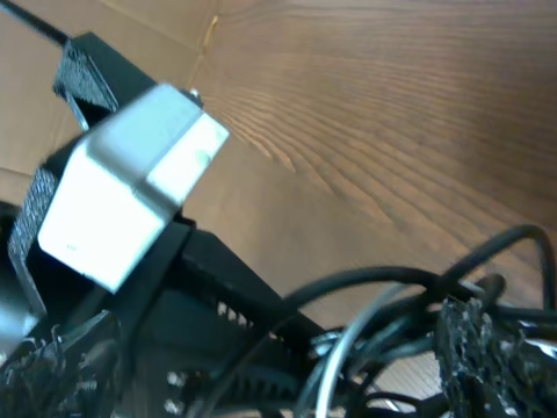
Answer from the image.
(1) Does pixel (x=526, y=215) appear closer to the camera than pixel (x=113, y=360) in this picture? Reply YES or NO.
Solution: NO
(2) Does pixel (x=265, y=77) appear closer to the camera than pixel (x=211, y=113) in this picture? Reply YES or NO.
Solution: YES
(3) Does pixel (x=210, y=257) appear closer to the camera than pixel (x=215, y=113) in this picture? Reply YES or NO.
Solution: YES
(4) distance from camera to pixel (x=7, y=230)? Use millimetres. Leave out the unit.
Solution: 143
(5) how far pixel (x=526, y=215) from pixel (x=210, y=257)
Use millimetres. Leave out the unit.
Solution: 205
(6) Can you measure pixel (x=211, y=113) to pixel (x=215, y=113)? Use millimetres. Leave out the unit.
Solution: 14
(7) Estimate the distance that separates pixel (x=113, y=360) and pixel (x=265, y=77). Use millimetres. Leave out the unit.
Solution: 535
